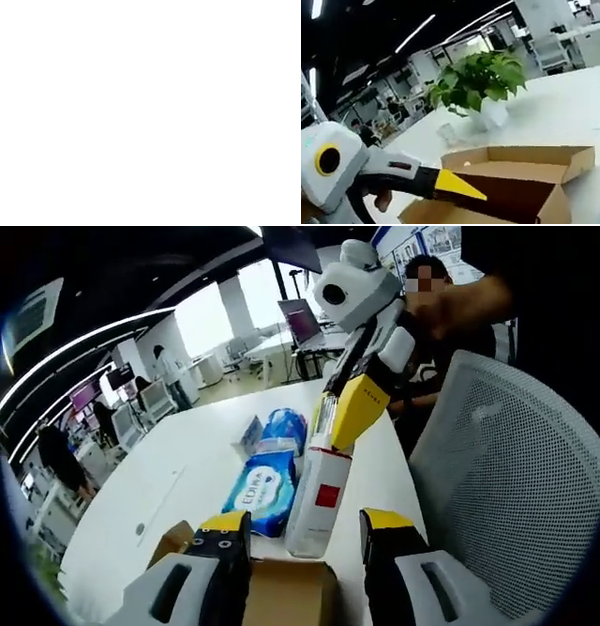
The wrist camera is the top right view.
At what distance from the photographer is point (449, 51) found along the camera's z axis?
20.626 feet

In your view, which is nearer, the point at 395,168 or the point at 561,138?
the point at 395,168

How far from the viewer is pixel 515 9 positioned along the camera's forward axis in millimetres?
5547

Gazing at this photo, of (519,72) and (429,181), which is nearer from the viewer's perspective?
(429,181)

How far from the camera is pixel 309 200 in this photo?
0.15 meters

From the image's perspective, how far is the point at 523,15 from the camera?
5.19m

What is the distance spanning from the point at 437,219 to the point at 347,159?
0.35 metres

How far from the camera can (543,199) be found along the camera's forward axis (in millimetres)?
289

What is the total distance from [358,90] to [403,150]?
5.63 m

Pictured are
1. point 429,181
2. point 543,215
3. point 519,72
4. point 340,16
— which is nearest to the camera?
point 429,181

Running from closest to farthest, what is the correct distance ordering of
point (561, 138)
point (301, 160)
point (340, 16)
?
1. point (301, 160)
2. point (561, 138)
3. point (340, 16)

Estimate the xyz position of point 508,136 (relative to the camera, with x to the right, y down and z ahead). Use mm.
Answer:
(190, 79, 704)

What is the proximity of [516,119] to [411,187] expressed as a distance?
2.203ft

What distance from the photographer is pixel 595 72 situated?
83.9 centimetres

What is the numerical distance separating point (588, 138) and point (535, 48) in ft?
10.28

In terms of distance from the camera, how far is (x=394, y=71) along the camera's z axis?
6.49 m

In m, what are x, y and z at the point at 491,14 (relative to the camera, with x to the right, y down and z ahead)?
(1.049, -2.863, 5.810)

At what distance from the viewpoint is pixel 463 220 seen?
1.399 ft

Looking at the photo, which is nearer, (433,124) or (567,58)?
(433,124)

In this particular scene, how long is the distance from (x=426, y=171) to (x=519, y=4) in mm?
6010

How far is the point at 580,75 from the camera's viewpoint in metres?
0.91

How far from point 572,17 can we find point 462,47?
10.340ft

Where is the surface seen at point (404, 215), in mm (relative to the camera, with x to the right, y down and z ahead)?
(-102, 208, 414)
